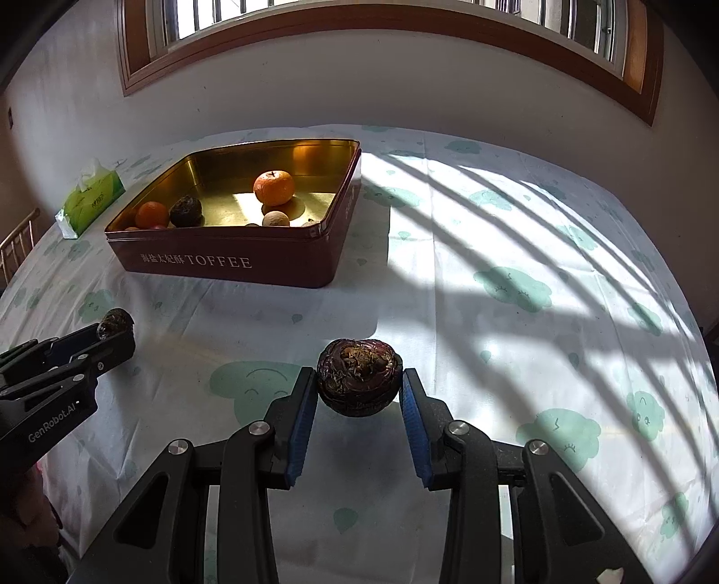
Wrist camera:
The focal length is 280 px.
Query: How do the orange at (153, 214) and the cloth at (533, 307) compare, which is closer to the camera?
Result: Between the orange at (153, 214) and the cloth at (533, 307), the one more in the foreground is the cloth.
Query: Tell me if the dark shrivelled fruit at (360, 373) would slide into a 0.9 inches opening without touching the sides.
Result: no
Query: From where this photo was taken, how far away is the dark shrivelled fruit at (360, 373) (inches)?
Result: The depth of the dark shrivelled fruit at (360, 373) is 4.1 inches.
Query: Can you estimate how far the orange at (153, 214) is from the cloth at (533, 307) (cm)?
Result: A string stretched from the cloth at (533, 307) to the orange at (153, 214) would measure 35.7 centimetres.
